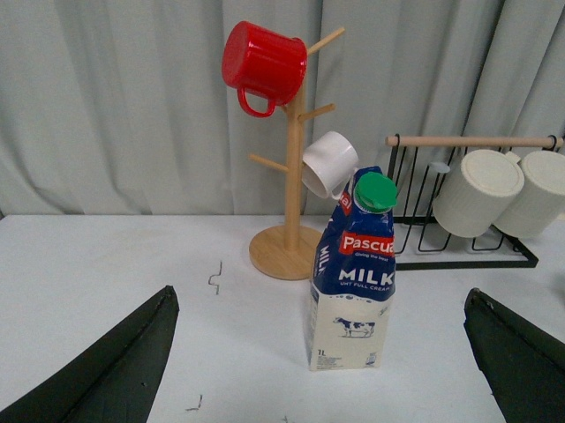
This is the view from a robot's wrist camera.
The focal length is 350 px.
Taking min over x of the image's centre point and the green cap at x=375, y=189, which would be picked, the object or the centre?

The centre.

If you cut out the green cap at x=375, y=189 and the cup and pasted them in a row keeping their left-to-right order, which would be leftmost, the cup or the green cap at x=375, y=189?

The cup.

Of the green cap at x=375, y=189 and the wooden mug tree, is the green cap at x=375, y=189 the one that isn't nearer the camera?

No.

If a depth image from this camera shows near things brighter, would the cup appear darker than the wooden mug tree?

No.

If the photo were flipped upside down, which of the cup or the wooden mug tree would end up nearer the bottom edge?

The cup.

